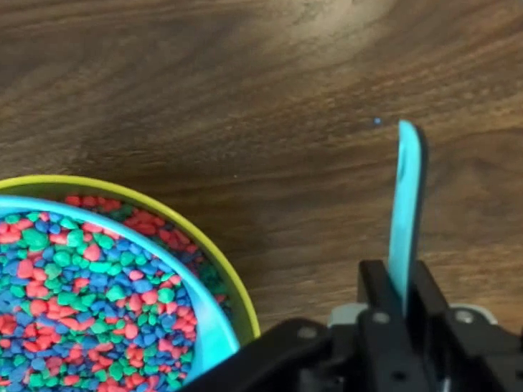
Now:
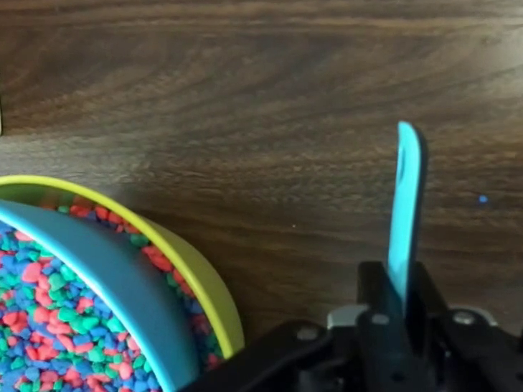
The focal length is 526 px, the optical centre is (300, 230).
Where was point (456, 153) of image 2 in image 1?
[351, 89]
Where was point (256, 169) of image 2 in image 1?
[191, 136]
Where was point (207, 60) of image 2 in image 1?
[125, 49]
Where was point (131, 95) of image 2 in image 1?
[53, 93]
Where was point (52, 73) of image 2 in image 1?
out of view
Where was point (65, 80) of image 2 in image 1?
out of view
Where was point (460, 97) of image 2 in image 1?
[345, 46]
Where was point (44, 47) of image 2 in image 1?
out of view
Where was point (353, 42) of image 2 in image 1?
[253, 15]
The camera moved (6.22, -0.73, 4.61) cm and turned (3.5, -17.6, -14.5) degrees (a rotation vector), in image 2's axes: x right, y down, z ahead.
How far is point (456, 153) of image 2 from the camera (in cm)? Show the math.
Same point in image 1: (351, 89)
Lens distortion: small
With the camera's turn undone = (351, 89) rotated by (-3.5, 17.6, 14.5) degrees = (555, 152)
Disparity in x = 555 - 456 = 99 px
Pixels from centre = 555 - 300 = 255 px
Depth = (focal length * move right - pixels from centre * move ahead) / disparity = (526 * 6.22 - 255 * 4.61) / 99 = (3271.72 - 1175.55) / 99 = 2096.17 / 99 = 21.2 cm
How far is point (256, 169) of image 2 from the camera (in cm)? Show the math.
Same point in image 1: (191, 136)
Lens distortion: small
With the camera's turn undone = (191, 136) rotated by (-3.5, 17.6, 14.5) degrees = (375, 166)
Disparity in x = 375 - 256 = 119 px
Pixels from centre = 375 - 300 = 75 px
Depth = (focal length * move right - pixels from centre * move ahead) / disparity = (526 * 6.22 - 75 * 4.61) / 119 = (3271.72 - 345.75) / 119 = 2925.97 / 119 = 24.6 cm
